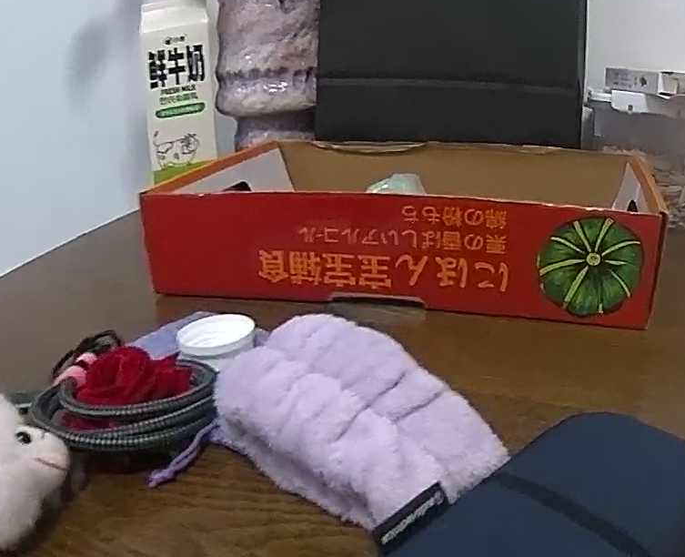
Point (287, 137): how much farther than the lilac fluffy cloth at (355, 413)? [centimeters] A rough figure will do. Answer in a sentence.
Point (287, 137) is 49 centimeters farther back.

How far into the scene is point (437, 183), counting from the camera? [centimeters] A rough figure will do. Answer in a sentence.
That's 60 centimeters.

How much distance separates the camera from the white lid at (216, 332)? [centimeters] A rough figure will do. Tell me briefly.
Maybe 35 centimeters.

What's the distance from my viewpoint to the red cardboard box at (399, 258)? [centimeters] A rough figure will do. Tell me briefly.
About 40 centimeters from the camera.

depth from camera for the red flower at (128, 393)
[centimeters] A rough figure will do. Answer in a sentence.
The depth is 28 centimeters.

